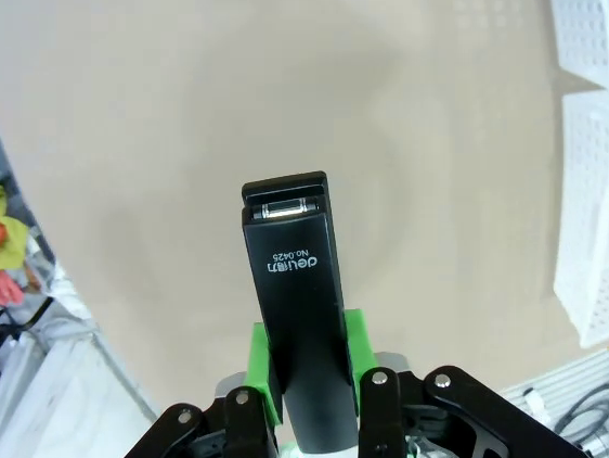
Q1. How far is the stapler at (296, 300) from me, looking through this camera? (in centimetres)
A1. 12.8

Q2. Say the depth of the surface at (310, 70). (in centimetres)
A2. 23.8

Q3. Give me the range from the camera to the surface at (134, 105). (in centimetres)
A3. 22.9

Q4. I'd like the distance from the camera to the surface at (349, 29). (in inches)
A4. 9.0

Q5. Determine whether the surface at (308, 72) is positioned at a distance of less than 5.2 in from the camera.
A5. no

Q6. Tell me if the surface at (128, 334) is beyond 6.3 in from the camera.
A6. yes

